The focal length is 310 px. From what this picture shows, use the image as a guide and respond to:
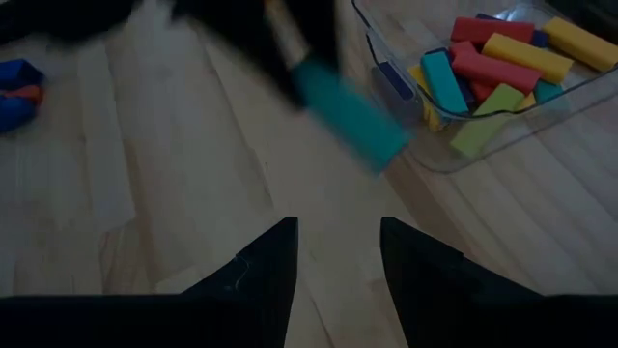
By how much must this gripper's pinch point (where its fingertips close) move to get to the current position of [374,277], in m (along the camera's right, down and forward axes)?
(0.042, 0.068, 0.159)

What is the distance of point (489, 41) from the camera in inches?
12.28

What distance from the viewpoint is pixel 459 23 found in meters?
0.340

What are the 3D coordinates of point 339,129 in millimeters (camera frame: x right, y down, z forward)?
(14, -25, 168)

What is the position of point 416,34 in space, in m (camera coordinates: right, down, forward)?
(0.125, -0.171, 0.376)

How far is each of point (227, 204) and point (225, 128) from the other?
0.095 m

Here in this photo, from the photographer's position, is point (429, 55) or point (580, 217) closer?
point (580, 217)

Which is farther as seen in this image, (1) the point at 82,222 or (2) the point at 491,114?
(1) the point at 82,222

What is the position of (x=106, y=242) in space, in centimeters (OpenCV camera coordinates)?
(-21.5, 6.8, 32.4)

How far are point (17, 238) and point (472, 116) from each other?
1.615 feet

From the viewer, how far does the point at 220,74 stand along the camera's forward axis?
40.0 cm

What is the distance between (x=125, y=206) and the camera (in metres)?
0.339

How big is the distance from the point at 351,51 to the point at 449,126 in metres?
0.154

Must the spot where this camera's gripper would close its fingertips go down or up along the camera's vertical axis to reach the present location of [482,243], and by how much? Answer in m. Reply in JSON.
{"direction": "down", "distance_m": 0.038}

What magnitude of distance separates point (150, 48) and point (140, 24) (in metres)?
0.064

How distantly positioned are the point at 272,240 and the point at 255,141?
0.274m

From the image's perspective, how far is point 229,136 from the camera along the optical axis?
1.168 ft

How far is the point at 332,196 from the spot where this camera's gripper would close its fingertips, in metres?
0.197

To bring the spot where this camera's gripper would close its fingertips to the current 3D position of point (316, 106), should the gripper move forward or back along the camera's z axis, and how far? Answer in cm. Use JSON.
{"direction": "forward", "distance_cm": 6.2}

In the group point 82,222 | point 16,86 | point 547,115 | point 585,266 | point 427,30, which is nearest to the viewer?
point 585,266

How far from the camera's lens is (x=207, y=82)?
1.307 ft

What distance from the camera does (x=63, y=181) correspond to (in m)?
0.367

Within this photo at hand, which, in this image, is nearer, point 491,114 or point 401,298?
point 401,298

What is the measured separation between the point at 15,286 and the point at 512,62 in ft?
1.796

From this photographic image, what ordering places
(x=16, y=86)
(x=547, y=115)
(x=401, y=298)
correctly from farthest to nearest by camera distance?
(x=16, y=86)
(x=547, y=115)
(x=401, y=298)

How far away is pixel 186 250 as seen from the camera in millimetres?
306

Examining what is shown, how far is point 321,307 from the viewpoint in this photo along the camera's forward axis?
265 mm
